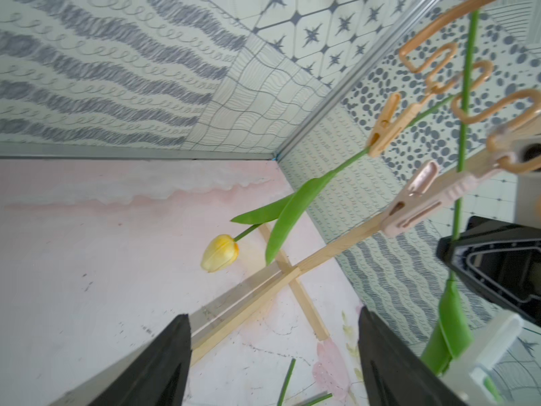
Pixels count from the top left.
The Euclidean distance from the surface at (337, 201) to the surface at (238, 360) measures 0.53 meters.
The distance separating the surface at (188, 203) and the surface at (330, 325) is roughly 0.40 meters.
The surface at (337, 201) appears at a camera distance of 0.74 meters.
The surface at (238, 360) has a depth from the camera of 0.35 meters.
